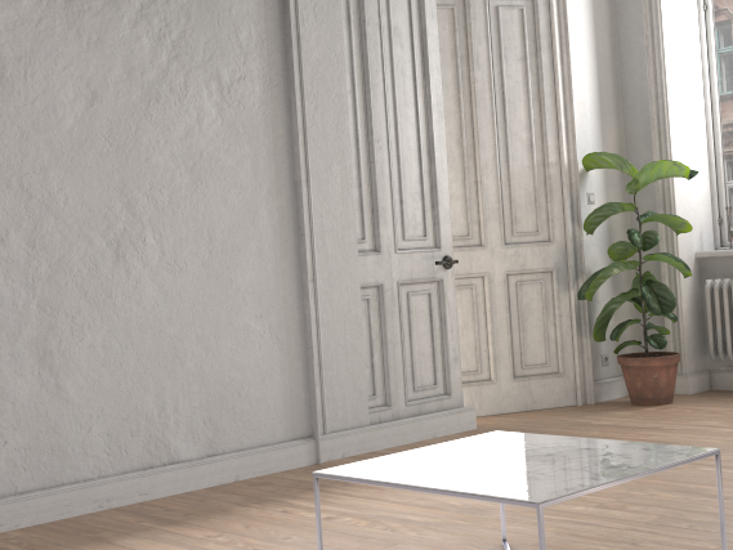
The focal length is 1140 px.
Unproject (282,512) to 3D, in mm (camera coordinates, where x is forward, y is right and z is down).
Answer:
(4754, -349, 984)

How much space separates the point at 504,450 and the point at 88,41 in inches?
109

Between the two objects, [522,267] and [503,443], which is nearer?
[503,443]

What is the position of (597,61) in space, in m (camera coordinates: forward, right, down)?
(7.77, 1.56, -1.45)

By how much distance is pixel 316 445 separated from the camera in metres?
5.88

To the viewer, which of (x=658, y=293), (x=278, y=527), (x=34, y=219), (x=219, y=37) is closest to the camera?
(x=278, y=527)

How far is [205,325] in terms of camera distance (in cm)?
547

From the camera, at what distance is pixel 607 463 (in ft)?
10.7

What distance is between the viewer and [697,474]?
16.4ft

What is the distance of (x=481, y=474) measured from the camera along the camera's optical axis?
126 inches

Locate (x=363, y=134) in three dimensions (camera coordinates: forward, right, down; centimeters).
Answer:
(630, -2, -78)

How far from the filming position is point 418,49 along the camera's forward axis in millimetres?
6623

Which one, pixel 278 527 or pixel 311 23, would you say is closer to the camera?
pixel 278 527

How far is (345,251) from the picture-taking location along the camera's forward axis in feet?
20.1

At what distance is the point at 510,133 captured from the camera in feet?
24.2

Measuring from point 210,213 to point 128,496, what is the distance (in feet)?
4.56

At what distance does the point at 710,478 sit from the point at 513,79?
3299 mm

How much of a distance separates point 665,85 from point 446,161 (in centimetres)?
190

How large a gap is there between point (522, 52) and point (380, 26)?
1373 millimetres

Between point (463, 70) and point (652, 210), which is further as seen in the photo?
point (652, 210)

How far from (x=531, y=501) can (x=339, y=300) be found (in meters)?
3.32

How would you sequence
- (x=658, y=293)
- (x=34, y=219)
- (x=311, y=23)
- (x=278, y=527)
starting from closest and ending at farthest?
(x=278, y=527)
(x=34, y=219)
(x=311, y=23)
(x=658, y=293)

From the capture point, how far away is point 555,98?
24.5 ft
